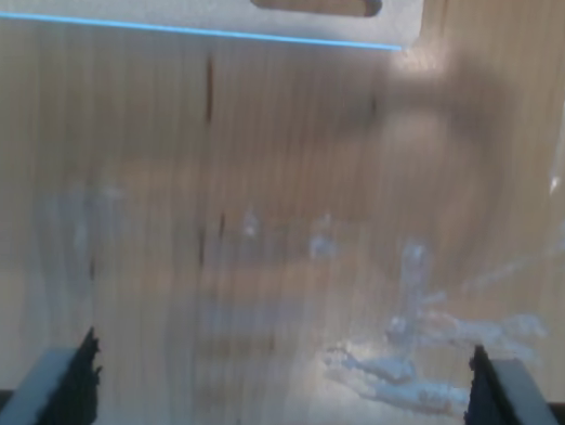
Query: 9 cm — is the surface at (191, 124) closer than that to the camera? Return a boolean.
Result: false
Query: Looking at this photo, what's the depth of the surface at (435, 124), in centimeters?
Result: It's 17.3 cm away.
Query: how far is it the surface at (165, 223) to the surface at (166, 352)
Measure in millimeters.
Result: I get 37 mm.
